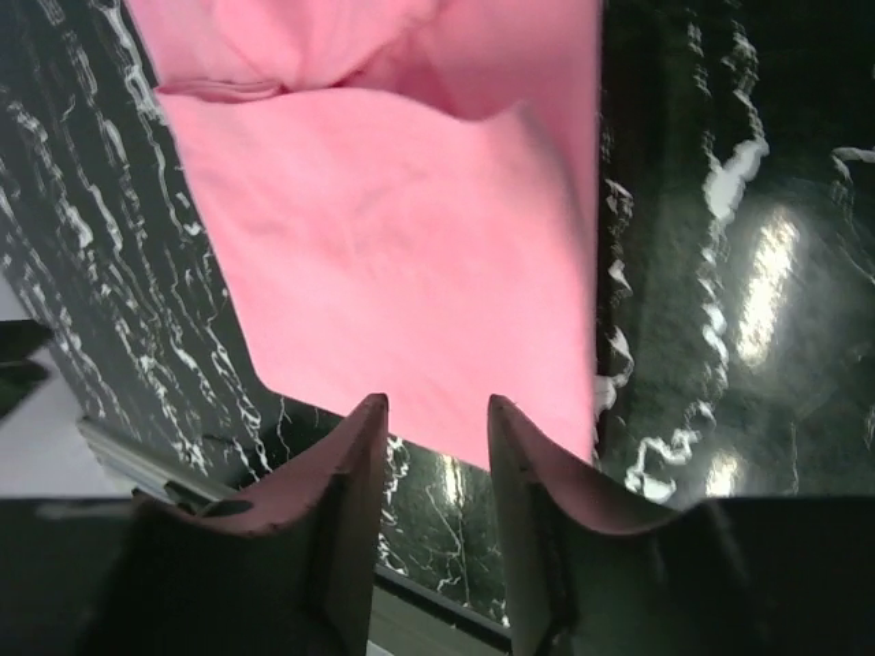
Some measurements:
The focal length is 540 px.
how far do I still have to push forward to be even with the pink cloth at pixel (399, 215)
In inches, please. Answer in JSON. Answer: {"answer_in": 4.4}
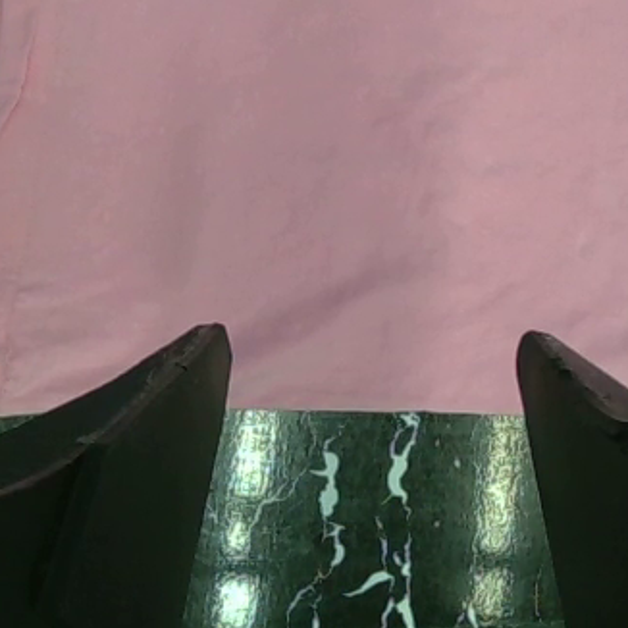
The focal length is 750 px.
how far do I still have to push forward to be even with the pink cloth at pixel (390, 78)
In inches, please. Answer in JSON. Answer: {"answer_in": 7.9}
